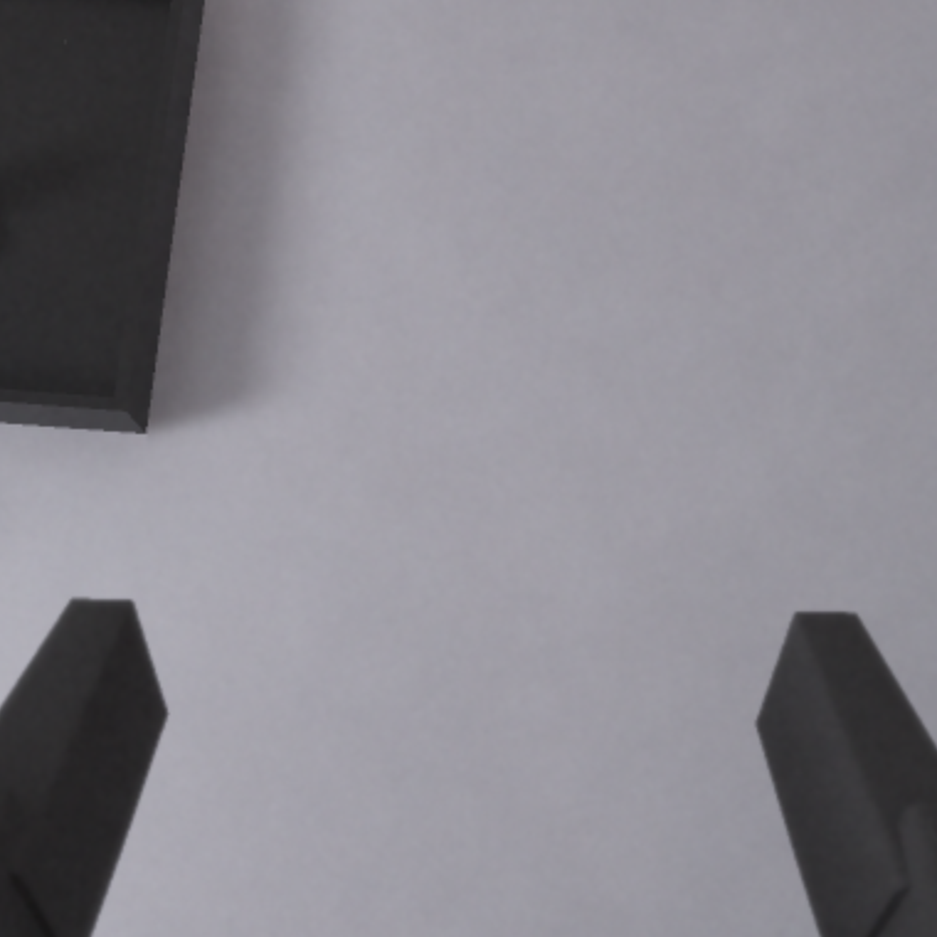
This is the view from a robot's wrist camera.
Determine the axial distance between the fingertips and the spot at pixel (265,785). Roughly is fine. 9 centimeters
Please say if the spot at pixel (265,785) is on the left or right of the tool. Left
Should you shift left or right to be lined up with the spot at pixel (326,146)? Left
remaining gripper advance to the spot at pixel (326,146)? Roughly is fine. 27 centimeters
